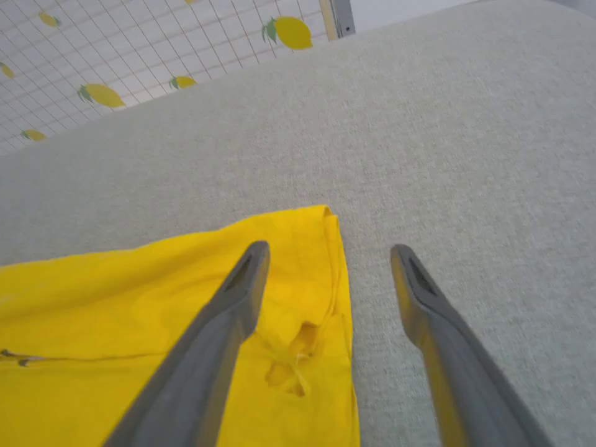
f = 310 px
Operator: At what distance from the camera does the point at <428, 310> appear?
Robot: 7.8 centimetres
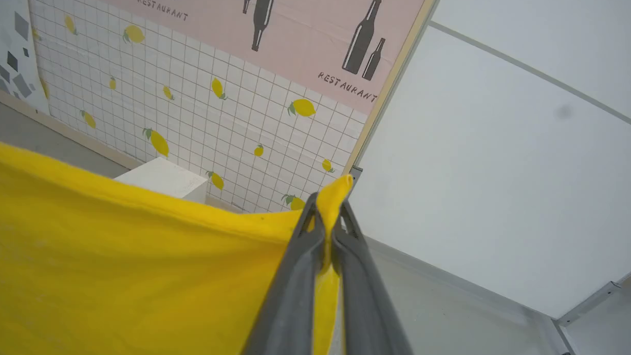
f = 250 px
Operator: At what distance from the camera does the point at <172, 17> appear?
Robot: 71.7 centimetres
